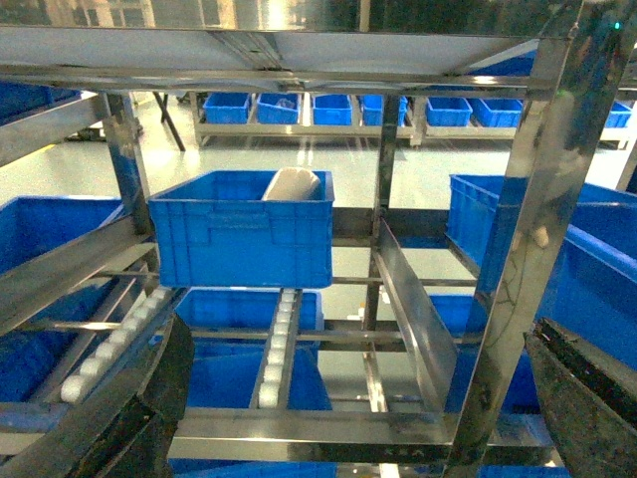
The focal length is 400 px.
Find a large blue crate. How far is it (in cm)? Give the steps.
Pixel: (222, 238)
Edges: (156, 229), (331, 229)
Apparent span = 331 - 156 = 175 px
True span: about 30.7 cm
Distance from the camera = focal length * true span / apparent span = 400 * 30.7 / 175 = 70.2 cm
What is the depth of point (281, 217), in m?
0.689
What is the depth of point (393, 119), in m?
0.974
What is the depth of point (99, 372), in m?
0.517
